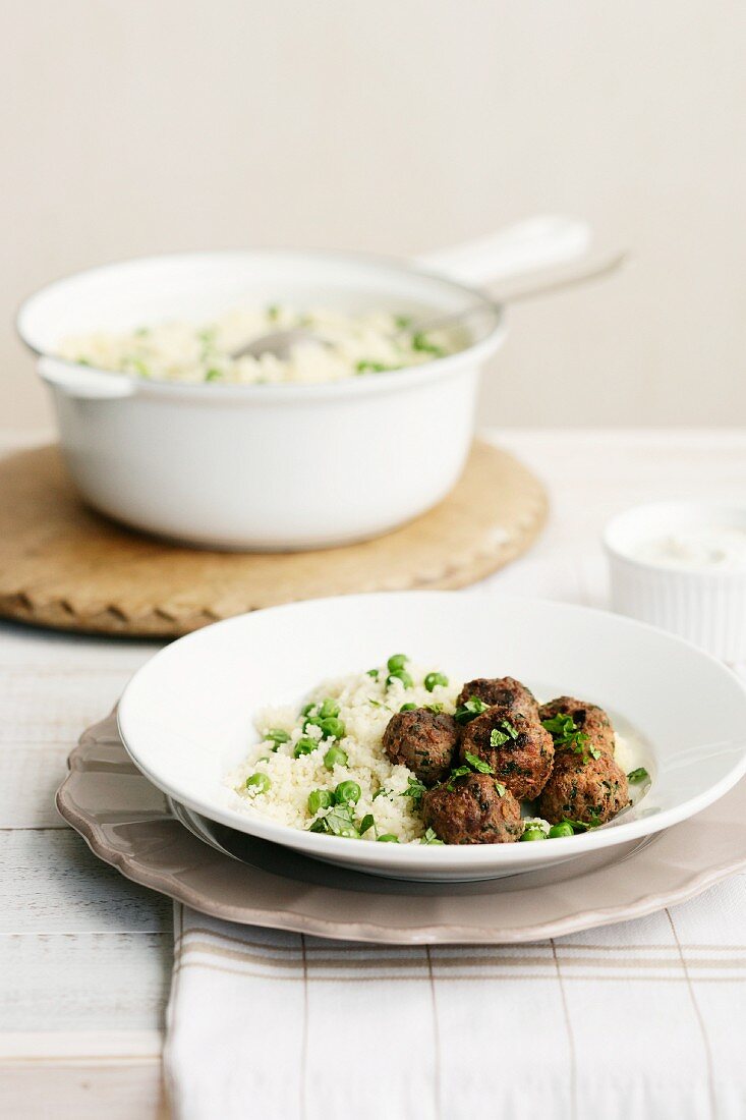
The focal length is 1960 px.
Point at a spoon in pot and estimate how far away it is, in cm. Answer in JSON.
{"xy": [442, 323], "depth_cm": 99.8}
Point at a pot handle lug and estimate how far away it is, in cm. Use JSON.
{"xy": [513, 249], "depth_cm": 103.7}
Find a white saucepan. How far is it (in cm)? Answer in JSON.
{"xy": [278, 428], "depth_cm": 87.6}
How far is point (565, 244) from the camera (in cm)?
103.1
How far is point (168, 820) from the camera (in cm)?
69.5
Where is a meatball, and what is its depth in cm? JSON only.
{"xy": [471, 810], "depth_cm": 65.5}
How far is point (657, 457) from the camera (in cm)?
109.9
